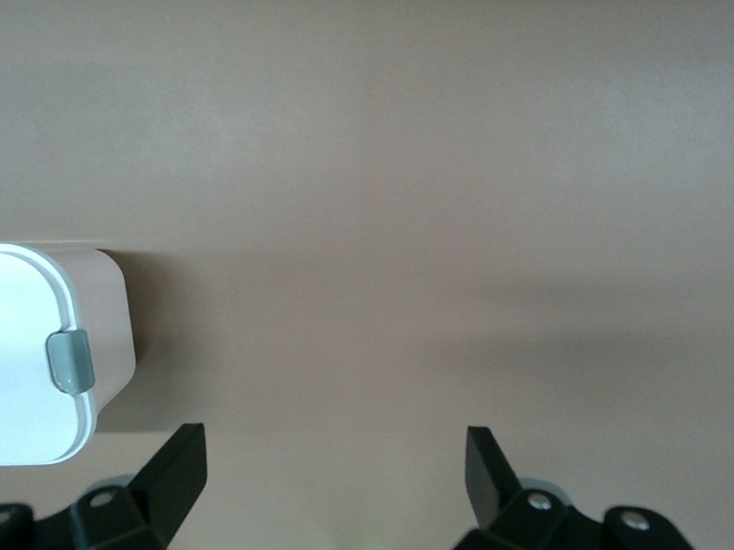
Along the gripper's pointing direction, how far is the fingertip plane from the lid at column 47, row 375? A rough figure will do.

28 cm.

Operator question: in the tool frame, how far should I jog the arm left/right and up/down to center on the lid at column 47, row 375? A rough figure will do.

Left by 31 cm; down by 7 cm.

